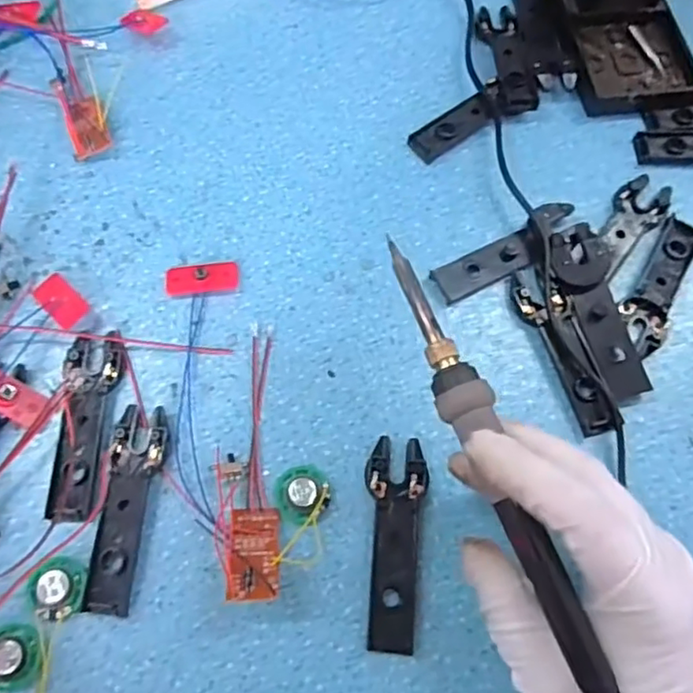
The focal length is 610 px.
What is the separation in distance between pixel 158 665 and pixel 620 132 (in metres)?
0.39

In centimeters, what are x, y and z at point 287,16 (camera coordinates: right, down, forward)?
(-4.0, -22.2, 40.3)

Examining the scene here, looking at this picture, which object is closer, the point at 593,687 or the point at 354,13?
the point at 593,687

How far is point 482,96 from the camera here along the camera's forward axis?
14.81 inches

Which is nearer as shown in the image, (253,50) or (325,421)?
(325,421)

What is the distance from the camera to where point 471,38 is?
0.40 meters

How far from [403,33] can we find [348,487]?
30.0cm

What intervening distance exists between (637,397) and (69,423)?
284 millimetres

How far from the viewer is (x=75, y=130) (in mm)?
347

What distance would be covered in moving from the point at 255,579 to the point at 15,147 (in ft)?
0.94

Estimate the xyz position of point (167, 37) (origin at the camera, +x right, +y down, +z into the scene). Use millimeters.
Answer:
(-118, -203, 390)

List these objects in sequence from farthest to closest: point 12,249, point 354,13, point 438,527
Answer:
point 354,13 → point 12,249 → point 438,527

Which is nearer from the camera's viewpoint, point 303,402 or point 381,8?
point 303,402

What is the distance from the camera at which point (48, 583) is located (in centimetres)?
25.9

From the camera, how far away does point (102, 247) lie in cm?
33.1

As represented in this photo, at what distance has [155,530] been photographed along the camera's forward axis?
0.918 feet

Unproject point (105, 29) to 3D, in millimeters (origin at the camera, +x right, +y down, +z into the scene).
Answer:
(-159, -208, 386)

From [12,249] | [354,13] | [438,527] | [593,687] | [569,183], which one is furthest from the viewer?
[354,13]

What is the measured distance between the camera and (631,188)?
362 millimetres

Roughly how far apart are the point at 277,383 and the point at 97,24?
10.98 inches

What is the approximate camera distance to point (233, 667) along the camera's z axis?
0.26 meters

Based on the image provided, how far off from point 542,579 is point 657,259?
8.16 inches

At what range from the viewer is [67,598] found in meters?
0.26
